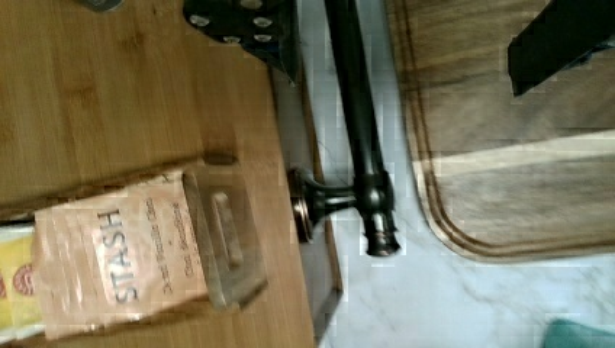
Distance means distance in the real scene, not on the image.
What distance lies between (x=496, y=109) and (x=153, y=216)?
263 millimetres

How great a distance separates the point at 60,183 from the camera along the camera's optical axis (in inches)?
11.61

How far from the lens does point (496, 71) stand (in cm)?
34.8

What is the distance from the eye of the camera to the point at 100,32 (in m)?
0.289

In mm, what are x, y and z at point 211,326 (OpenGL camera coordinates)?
(-63, -97, -277)

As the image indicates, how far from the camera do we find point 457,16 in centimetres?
35.3

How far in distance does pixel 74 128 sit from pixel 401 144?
0.794 feet

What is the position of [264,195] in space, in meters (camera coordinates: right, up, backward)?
(-0.030, -0.016, -0.272)

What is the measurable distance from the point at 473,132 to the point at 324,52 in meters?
0.142

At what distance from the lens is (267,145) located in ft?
0.887

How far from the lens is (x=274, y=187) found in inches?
10.65

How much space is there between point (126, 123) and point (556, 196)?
314mm

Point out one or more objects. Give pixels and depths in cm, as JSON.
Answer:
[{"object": "brown tray", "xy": [522, 167], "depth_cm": 34.7}, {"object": "handle", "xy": [358, 109], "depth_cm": 30.4}]

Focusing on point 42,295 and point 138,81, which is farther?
point 138,81

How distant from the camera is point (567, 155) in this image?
0.341 meters

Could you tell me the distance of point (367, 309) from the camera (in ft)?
1.272

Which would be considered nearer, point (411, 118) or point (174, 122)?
point (174, 122)

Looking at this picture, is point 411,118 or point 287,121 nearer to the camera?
point 287,121
